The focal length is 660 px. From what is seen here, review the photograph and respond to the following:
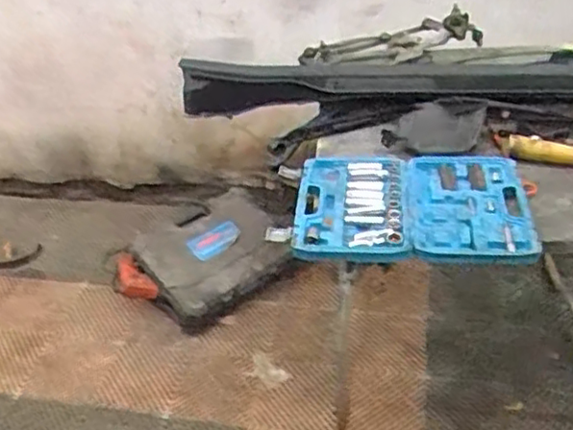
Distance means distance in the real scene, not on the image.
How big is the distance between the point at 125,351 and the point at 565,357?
3.775ft

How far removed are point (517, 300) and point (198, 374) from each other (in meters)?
0.92

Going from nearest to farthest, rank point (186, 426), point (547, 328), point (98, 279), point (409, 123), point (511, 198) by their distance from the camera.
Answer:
point (511, 198)
point (409, 123)
point (186, 426)
point (547, 328)
point (98, 279)

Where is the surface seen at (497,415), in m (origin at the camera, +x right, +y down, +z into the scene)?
(0.501, 0.475, 1.587)

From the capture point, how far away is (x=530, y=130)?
1347 mm

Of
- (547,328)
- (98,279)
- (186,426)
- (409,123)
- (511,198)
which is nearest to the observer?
(511,198)

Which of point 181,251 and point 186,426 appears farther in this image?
point 181,251

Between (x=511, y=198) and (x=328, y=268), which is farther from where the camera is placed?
(x=328, y=268)

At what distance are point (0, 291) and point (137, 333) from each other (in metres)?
0.51

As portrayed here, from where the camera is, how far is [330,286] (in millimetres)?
1897

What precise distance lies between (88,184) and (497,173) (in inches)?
69.54

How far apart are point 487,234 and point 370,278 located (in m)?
0.87

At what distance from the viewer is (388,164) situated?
1250mm

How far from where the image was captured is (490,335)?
182.1 centimetres

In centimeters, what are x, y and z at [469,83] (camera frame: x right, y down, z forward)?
(38.8, -28.0, 139.4)

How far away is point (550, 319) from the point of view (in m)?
1.82

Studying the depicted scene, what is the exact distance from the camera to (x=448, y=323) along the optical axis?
73.46 inches

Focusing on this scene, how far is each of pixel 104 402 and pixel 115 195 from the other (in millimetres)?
1054

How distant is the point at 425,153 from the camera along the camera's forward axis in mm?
1299

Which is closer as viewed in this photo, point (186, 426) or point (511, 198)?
point (511, 198)

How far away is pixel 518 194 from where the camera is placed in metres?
1.16

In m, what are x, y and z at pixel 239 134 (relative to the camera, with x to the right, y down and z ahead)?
(-0.156, -0.269, 2.193)

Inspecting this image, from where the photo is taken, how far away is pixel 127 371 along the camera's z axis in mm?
1716
